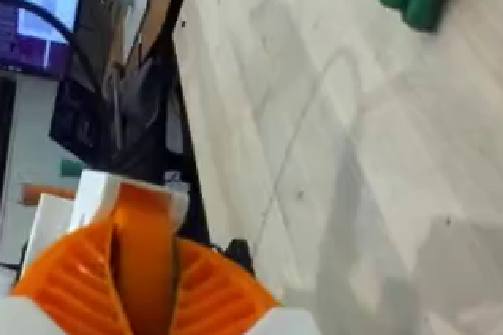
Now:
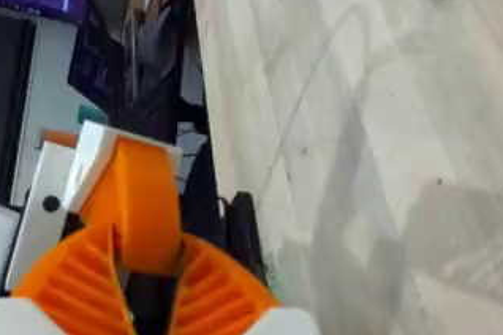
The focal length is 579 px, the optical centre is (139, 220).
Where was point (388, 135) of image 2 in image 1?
[388, 175]
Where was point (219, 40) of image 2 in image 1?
[203, 89]
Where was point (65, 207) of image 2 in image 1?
hidden
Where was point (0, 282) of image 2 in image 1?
out of view
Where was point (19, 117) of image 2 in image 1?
[2, 173]
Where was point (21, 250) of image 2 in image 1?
hidden
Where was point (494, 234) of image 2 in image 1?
out of view
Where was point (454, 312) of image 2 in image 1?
out of view
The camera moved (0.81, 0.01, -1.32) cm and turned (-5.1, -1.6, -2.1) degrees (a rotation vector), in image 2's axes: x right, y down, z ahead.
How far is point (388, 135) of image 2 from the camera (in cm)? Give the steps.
Same point in image 1: (388, 175)
Lens distortion: small
Without the rotation = (388, 175) rotated by (5.1, 1.6, 2.1) degrees = (413, 131)
Parallax in x = 413 − 388 = 25 px
Pixels from centre = 413 − 139 = 274 px
Depth = (focal length × move right − pixels from centre × move ahead) ÷ parallax = (579 × 0.81 − 274 × (-1.32)) ÷ 25 = (468.99 − (-361.68)) ÷ 25 = 830.67 ÷ 25 = 33.2 cm
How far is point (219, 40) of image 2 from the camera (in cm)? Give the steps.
Same point in image 1: (203, 89)
Lens distortion: small
Without the rotation = (203, 89) rotated by (5.1, 1.6, 2.1) degrees = (227, 36)
Parallax in x = 227 − 219 = 8 px, too small to triangulate
Depth by eye ≈ 69.3 cm
